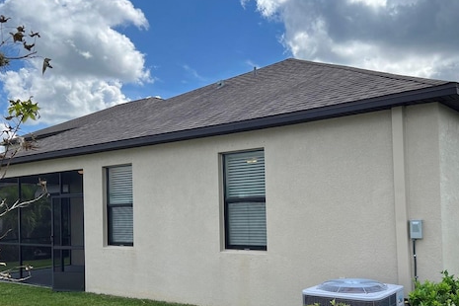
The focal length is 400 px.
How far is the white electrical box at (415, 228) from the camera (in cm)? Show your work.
Edge pixels: (415, 219), (415, 239)
Actual span ≈ 25.4 cm
Span in pixels = 239 − 219 = 20 px
Distance from the camera = focal length × actual span / span in pixels = 400 × 25.4 / 20 = 508.0 cm
